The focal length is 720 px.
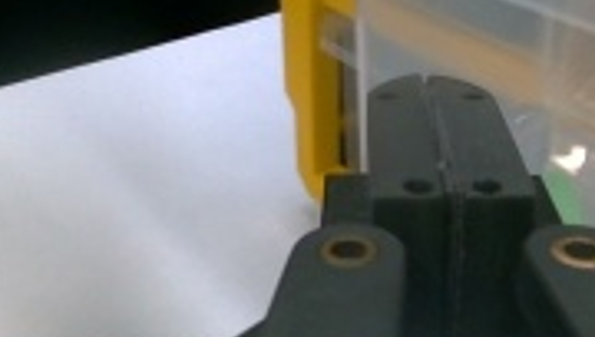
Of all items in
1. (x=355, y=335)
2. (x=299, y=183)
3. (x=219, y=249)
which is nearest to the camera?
(x=355, y=335)

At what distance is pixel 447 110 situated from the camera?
12.0cm

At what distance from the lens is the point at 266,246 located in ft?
1.106

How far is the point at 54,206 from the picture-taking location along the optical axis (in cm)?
36.8

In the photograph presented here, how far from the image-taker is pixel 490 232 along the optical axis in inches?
3.40

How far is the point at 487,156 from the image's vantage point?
9.4 centimetres

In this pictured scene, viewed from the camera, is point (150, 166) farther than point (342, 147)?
Yes

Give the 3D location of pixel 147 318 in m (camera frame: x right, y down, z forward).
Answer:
(-0.059, 0.060, 0.304)

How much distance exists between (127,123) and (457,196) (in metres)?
0.366

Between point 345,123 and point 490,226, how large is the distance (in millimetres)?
248

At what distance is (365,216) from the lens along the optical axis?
0.307ft

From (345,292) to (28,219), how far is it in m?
0.318

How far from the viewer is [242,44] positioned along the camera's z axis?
20.57 inches

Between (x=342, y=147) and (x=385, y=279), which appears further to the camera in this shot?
(x=342, y=147)

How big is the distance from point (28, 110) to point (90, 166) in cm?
8.4

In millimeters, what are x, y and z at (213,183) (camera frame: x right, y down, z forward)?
(-42, 7, 380)

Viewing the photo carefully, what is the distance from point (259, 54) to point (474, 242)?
17.03 inches

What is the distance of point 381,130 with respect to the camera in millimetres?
113

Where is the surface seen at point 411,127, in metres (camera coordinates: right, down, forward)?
(0.018, -0.007, 0.113)

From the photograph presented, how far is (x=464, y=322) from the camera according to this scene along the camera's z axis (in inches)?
3.57

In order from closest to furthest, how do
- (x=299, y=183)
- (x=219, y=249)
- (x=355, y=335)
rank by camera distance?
(x=355, y=335), (x=219, y=249), (x=299, y=183)

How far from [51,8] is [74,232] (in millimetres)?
677

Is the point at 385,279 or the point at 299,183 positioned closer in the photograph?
the point at 385,279
